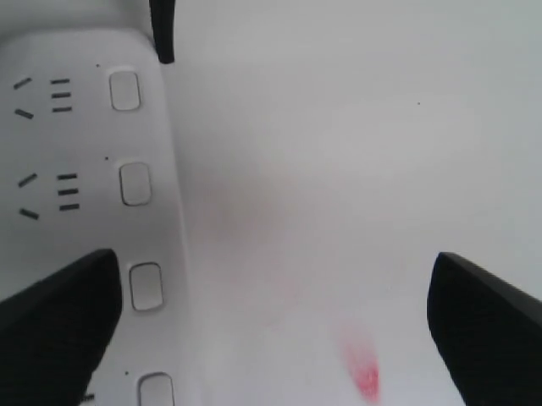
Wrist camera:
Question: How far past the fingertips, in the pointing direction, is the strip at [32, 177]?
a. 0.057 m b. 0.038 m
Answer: a

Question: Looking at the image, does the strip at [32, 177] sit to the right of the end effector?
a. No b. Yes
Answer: a

